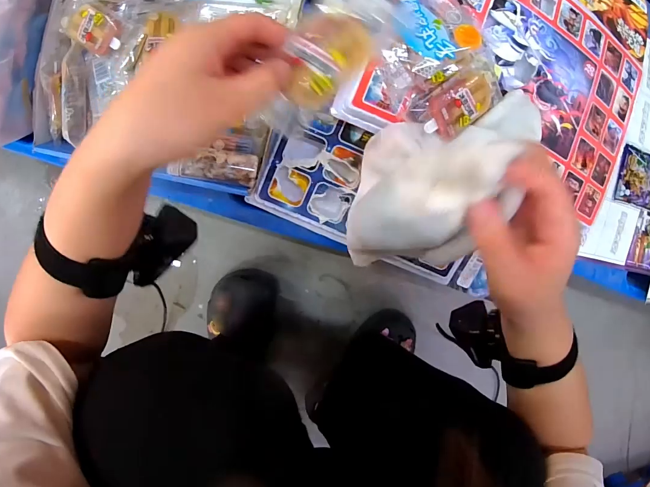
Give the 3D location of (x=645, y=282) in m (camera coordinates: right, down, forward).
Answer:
(0.555, 0.076, 0.459)

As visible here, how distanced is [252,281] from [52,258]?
0.33 metres

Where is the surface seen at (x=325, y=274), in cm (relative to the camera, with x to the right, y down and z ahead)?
(0.1, 4.8, 56.8)

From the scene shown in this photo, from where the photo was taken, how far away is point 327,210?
378 mm

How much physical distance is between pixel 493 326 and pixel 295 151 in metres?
0.24

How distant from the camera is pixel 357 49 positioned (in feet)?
0.61

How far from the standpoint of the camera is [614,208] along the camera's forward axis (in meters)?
0.40

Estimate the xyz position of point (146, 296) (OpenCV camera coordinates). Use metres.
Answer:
(-0.316, 0.098, 0.604)

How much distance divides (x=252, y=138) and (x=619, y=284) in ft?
1.89

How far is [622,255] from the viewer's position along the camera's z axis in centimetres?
42.7

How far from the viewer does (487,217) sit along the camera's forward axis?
179 millimetres

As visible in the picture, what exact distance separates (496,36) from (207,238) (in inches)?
18.54

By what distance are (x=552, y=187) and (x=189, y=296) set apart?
549 millimetres

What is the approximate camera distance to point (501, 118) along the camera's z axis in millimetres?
304

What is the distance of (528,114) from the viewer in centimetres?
30.1

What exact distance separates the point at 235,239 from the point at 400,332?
28.3 centimetres

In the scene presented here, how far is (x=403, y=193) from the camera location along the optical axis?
0.740 feet

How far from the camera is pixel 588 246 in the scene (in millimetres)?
424
